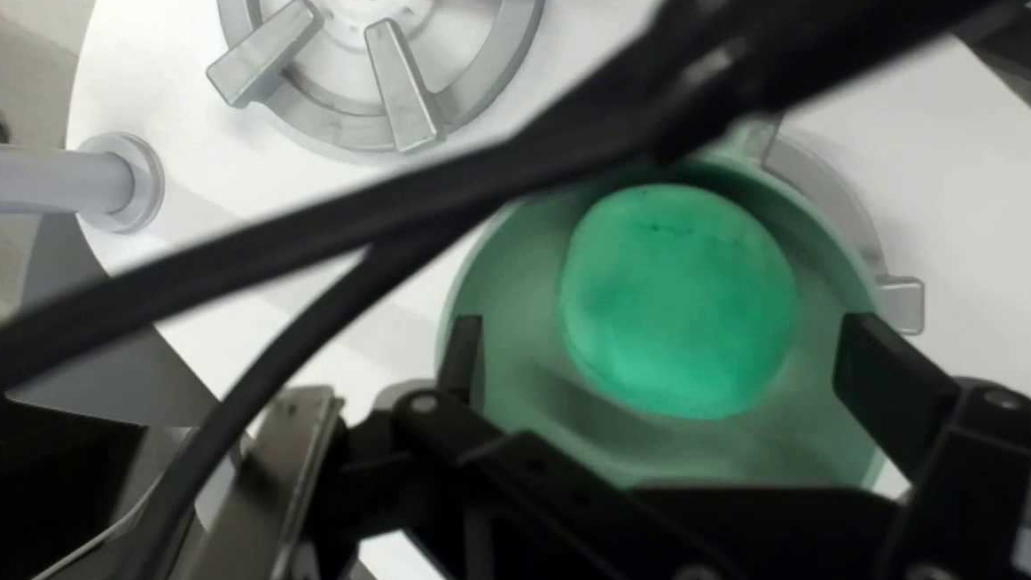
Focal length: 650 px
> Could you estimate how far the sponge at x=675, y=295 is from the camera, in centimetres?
15.3 centimetres
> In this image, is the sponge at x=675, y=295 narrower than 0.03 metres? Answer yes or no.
no
